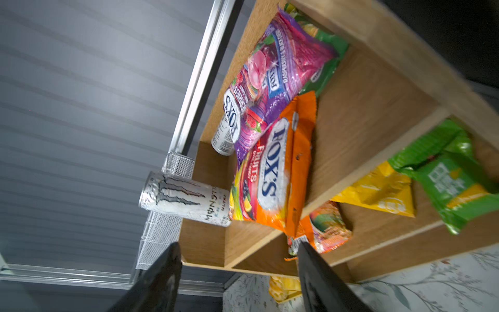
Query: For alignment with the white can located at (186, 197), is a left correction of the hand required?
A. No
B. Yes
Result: B
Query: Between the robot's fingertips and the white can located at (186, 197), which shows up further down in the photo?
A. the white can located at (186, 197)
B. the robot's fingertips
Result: B
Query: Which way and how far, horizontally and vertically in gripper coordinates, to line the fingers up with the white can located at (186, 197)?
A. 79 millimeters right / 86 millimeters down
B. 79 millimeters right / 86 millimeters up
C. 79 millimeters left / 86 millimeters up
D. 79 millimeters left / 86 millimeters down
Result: D
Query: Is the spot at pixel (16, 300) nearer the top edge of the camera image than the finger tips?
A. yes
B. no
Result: B
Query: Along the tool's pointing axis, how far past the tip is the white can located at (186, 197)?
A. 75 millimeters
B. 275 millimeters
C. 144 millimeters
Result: C
